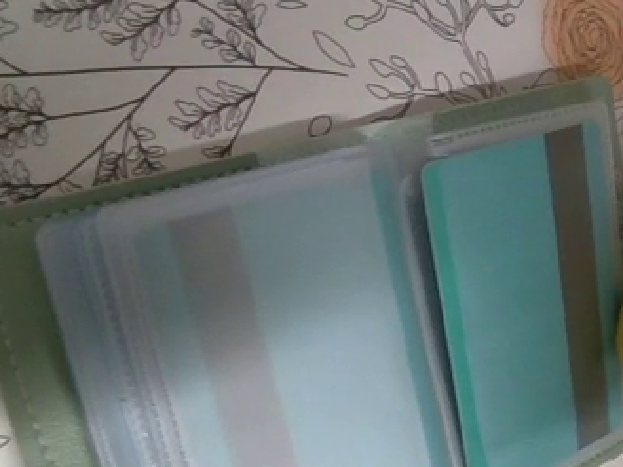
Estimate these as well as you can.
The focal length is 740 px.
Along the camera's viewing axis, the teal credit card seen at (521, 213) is 17.8 cm out.
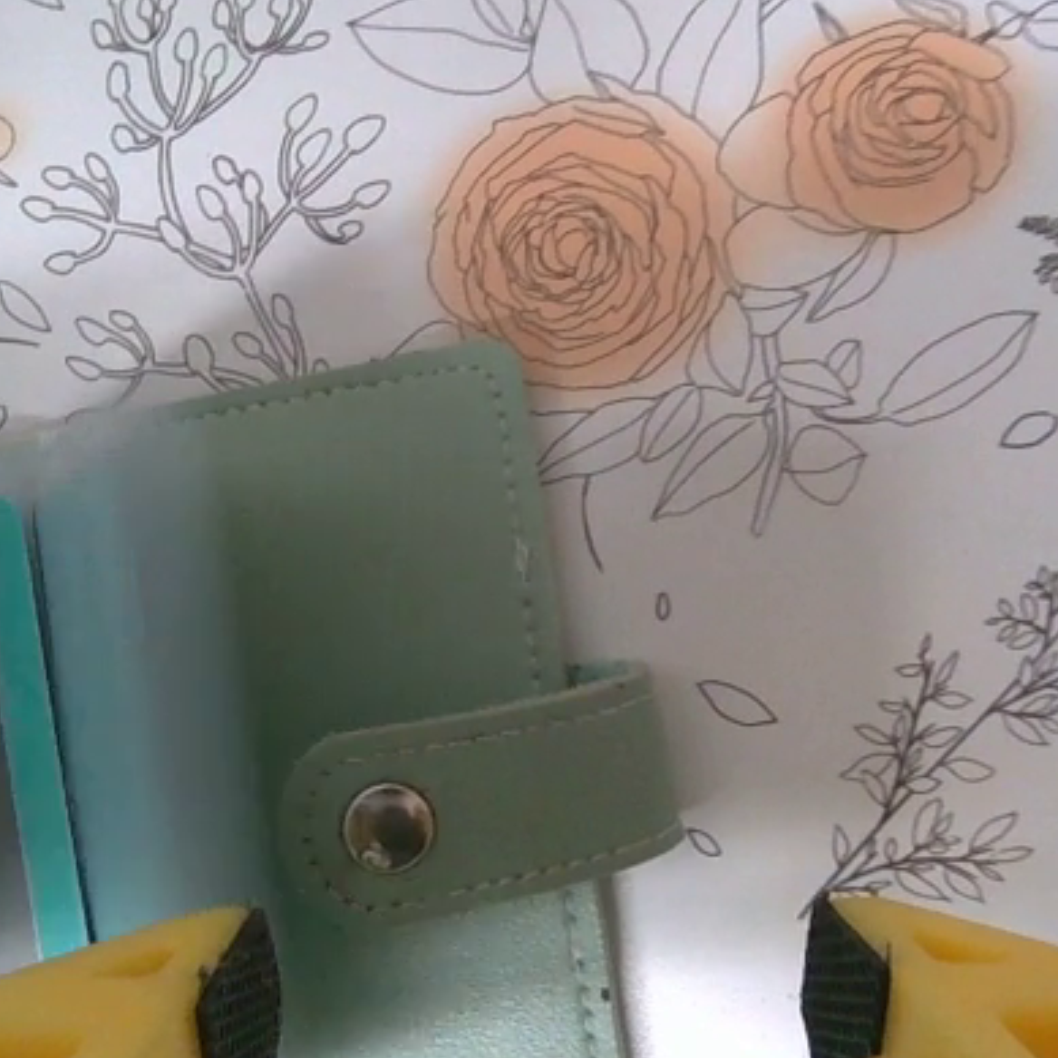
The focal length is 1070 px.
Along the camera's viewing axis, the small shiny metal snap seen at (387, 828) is 12.1 cm out.
